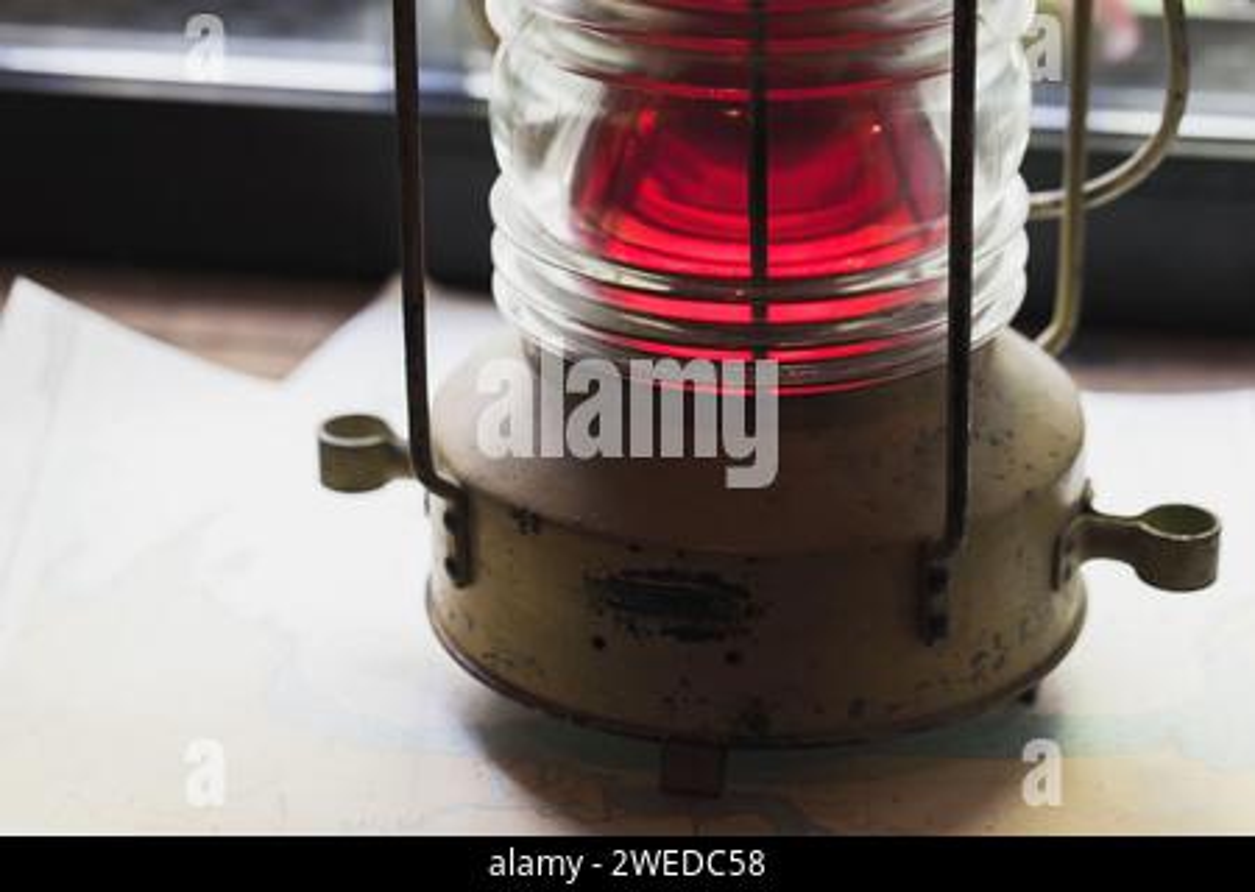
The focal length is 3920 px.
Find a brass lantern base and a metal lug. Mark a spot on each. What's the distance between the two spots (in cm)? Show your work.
Brass lantern base: pixel (785, 570), depth ≈ 102.0 cm
Metal lug: pixel (361, 455), depth ≈ 110.7 cm
Gap across the image ≈ 12.0 cm
Depth gap = 110.7 − 102.0 = 8.7 cm
Total distance = √(gap across the image² + depth gap²) = √(12.0² + 8.7²) = 14.8 cm
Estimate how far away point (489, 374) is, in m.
1.10
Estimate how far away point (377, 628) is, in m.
1.15
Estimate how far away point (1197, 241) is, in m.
1.32
